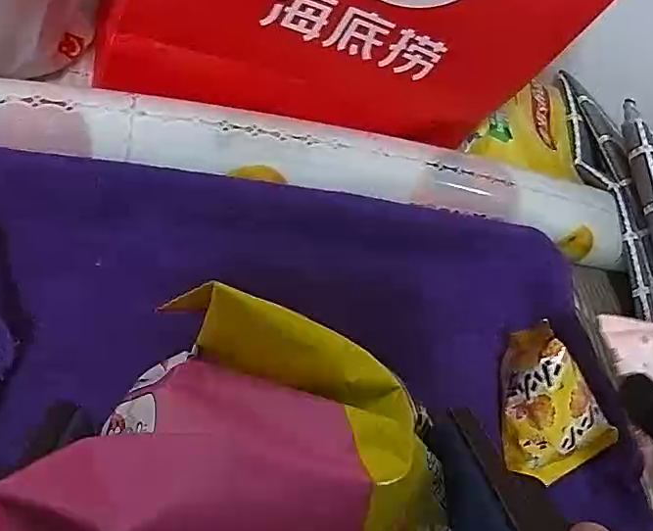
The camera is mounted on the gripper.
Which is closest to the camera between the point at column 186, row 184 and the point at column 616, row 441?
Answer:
point at column 186, row 184
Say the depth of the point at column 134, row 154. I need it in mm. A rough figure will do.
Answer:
233
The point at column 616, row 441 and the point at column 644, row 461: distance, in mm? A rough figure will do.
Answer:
23
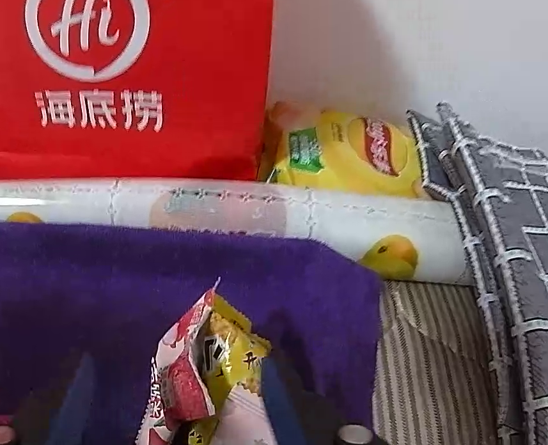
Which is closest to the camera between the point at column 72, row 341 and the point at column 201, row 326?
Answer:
point at column 201, row 326
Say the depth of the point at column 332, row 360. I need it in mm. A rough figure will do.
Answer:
189
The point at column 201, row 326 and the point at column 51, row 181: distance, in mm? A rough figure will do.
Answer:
159
